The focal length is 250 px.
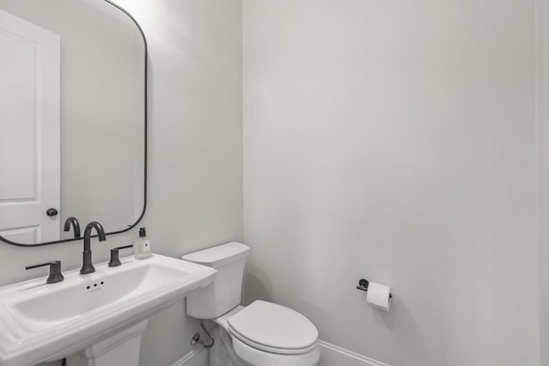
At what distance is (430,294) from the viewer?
1341mm

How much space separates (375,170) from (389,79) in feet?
1.69

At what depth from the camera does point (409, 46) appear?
138 cm

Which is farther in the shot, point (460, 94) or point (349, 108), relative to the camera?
point (349, 108)

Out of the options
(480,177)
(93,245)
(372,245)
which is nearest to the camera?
(93,245)

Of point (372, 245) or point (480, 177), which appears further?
point (372, 245)

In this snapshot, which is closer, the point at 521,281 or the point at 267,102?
the point at 521,281

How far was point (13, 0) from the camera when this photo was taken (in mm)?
826

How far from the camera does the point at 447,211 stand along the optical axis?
4.28 ft

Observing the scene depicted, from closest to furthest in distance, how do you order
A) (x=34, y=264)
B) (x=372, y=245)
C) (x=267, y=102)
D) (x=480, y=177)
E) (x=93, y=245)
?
(x=34, y=264)
(x=93, y=245)
(x=480, y=177)
(x=372, y=245)
(x=267, y=102)

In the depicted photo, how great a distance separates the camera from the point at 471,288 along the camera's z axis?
126 centimetres

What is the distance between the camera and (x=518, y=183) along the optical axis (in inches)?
46.3

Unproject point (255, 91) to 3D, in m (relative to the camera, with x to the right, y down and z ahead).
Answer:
(-0.15, -0.70, 1.86)

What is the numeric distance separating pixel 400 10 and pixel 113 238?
190 cm

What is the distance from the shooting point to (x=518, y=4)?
116 centimetres

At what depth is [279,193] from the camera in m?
1.77

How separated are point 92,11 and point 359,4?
4.64 ft

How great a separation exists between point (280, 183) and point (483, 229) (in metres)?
1.12

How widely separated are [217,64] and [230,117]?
1.19 feet

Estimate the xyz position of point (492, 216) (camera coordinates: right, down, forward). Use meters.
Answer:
(1.02, 0.16, 1.22)

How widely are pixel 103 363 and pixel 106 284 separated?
0.87 feet

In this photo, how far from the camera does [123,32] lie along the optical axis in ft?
3.79

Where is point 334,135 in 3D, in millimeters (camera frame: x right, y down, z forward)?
(375, -299, 1582)
